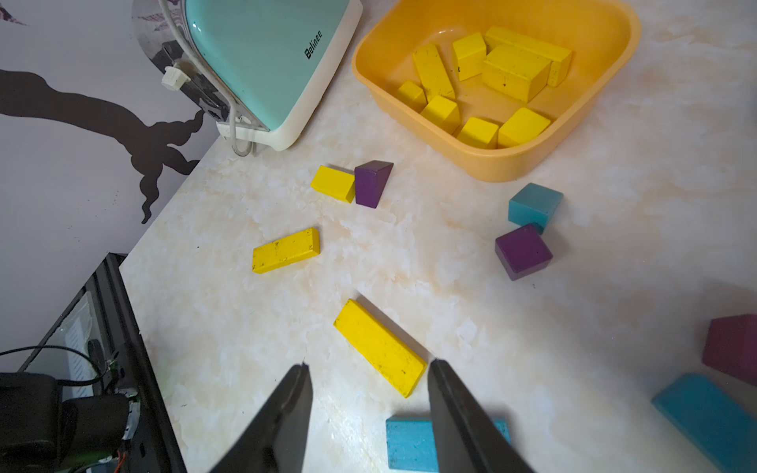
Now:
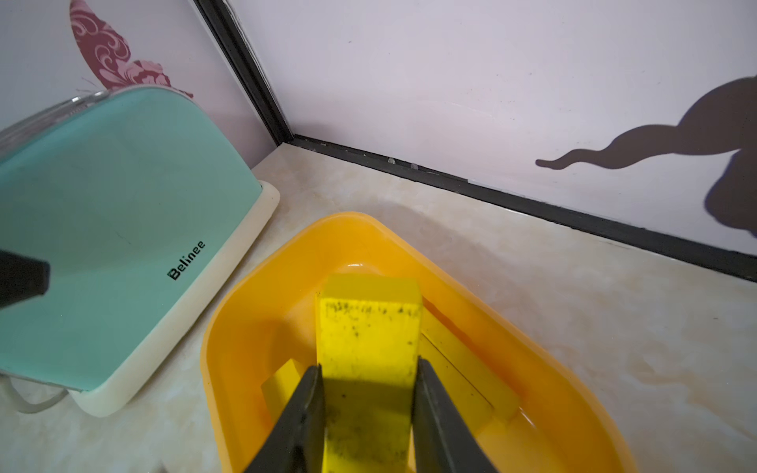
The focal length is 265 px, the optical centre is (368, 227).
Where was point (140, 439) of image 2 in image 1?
[308, 159]
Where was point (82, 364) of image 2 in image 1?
[271, 105]
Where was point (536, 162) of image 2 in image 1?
out of view
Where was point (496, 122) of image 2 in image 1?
out of view
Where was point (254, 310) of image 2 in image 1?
[373, 63]
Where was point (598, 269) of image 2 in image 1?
out of view
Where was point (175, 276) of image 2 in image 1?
[308, 55]
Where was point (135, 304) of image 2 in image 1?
[290, 70]
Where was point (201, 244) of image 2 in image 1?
[320, 33]
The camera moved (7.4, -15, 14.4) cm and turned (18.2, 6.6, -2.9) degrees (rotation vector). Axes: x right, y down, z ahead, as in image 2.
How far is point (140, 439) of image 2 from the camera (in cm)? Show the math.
In image 1: (308, 159)
Lens distortion: small, but non-square pixels can throw off triangulation
Depth ≈ 23.3 cm
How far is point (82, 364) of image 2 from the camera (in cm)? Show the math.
In image 1: (271, 105)
Lens distortion: small, but non-square pixels can throw off triangulation
Depth ≈ 22.0 cm
